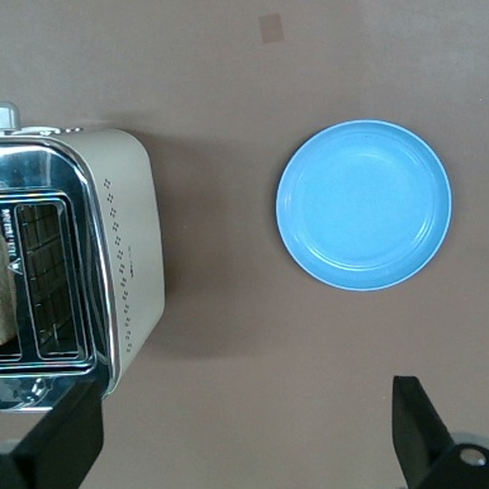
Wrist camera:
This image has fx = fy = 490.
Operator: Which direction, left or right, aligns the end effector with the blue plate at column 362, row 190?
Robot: Right.
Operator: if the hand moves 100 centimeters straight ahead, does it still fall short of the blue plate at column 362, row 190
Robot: Nope.
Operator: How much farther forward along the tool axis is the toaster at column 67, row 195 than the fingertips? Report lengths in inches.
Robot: 9.5 inches.
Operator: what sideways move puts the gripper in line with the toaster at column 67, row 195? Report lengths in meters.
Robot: 0.165 meters to the left.
